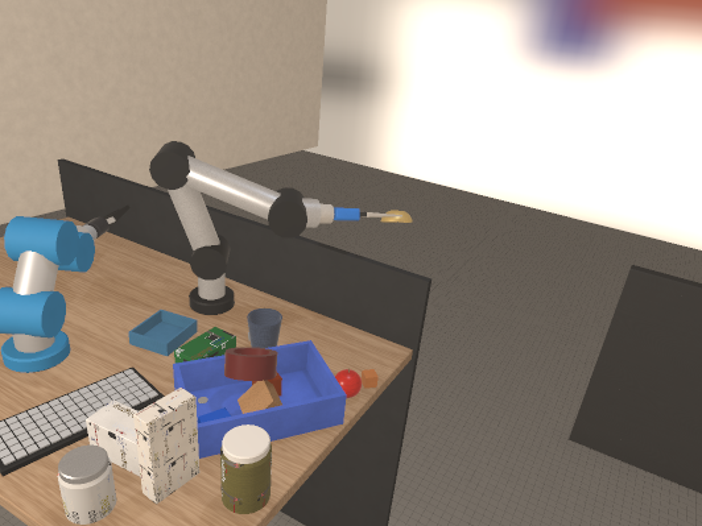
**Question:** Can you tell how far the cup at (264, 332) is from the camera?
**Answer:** 125 centimetres

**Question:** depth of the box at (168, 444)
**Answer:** 89 centimetres

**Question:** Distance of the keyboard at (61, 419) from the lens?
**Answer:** 105 centimetres

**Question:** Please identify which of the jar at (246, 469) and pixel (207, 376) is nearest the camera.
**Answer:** the jar at (246, 469)

